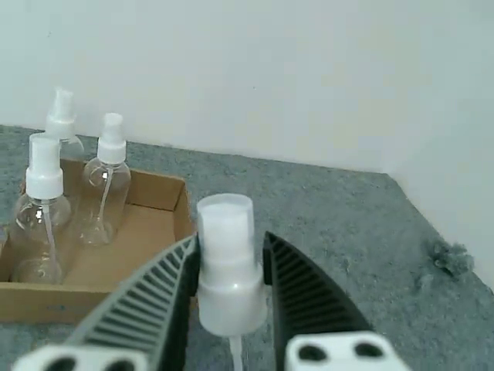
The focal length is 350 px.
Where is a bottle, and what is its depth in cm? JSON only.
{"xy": [106, 173], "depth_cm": 32.9}
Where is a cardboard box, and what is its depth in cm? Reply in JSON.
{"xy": [157, 222], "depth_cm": 41.8}
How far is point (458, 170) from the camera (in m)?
0.66
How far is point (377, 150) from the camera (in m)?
0.80
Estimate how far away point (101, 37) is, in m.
0.43
